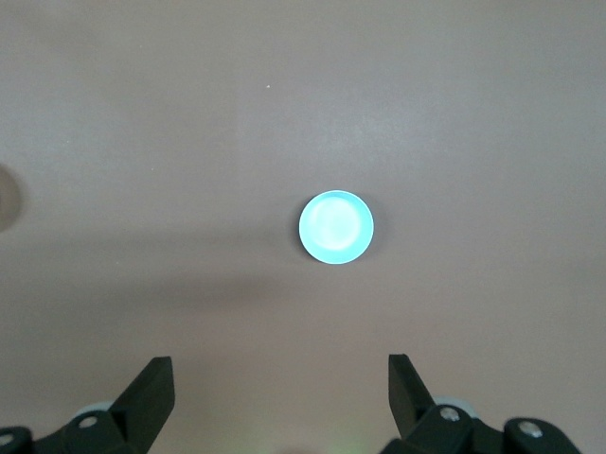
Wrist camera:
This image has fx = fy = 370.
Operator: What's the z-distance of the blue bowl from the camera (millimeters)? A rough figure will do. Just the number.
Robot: 623
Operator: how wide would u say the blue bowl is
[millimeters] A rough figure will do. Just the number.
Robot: 124
